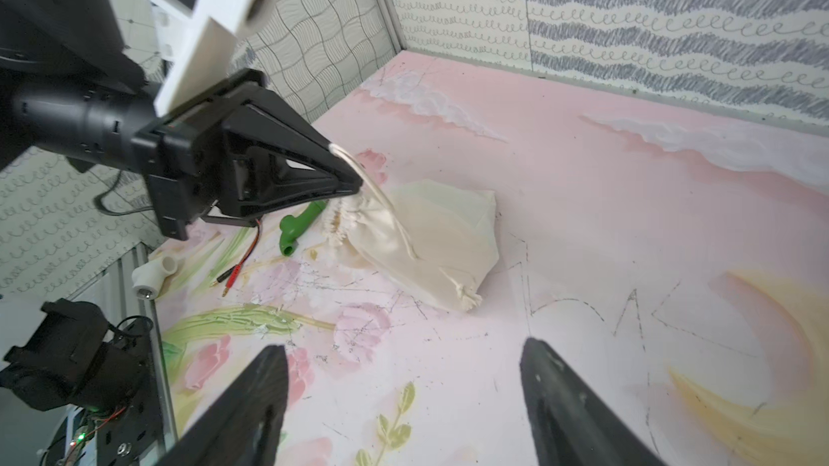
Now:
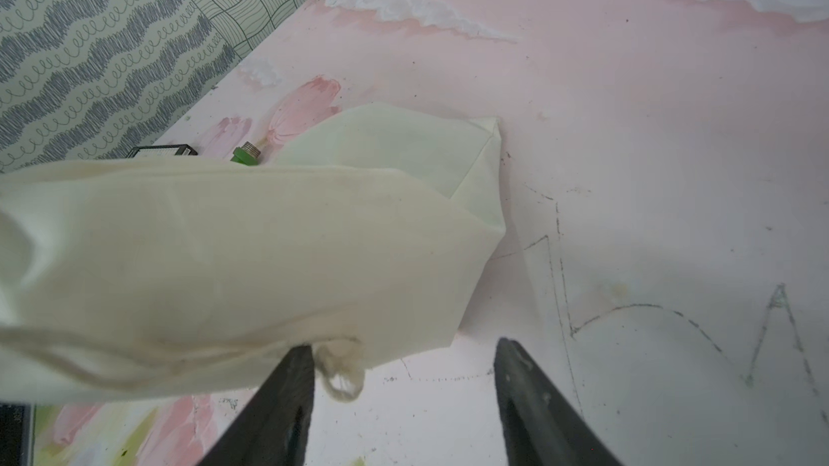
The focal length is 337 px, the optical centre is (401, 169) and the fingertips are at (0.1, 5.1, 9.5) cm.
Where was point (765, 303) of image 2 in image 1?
[626, 298]
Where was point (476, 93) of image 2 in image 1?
[481, 173]
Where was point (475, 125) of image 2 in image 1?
[481, 195]
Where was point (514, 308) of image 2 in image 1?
[502, 300]
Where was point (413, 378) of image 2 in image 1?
[441, 339]
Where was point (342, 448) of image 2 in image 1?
[399, 377]
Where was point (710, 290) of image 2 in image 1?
[602, 292]
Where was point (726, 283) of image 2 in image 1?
[610, 288]
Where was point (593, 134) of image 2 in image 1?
[549, 205]
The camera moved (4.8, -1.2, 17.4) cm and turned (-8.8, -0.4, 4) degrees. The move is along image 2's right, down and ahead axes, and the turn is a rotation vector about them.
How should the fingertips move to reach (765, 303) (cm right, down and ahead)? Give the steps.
Same point in image 1: (626, 298)
Lens distortion: small
Corrected for the turn = (626, 298) rotated by (8.8, 0.4, -4) degrees = (626, 227)
Shift in x = 626 - 765 = -139 px
Pixels from centre = 626 - 401 = 225 px
Depth = (focal length × move right - pixels from centre × move ahead) / shift = (337 × 4.8 - 225 × 17.4) / (-139) = (1617.6 - 3915) / (-139) = -2297.4 / (-139) = 16.5 cm
Right of the camera ≈ 17.9 cm
Down from the camera ≈ 6.1 cm
From the fingertips = (right, down, depth) - fingertips = (17.9, 6.1, 16.5) - (0.1, 5.1, 9.5) = (17.8, 1.0, 7.0) cm
Between the fingers? no
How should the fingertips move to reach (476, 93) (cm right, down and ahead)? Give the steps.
Same point in image 1: (481, 173)
Lens distortion: small, but non-square pixels can throw off triangulation
Depth by eye ≈ 32.2 cm
Right of the camera ≈ 7.2 cm
Down from the camera ≈ -6.8 cm
From the fingertips = (right, down, depth) - fingertips = (7.2, -6.8, 32.2) - (0.1, 5.1, 9.5) = (7.1, -11.9, 22.7) cm
Between the fingers? no
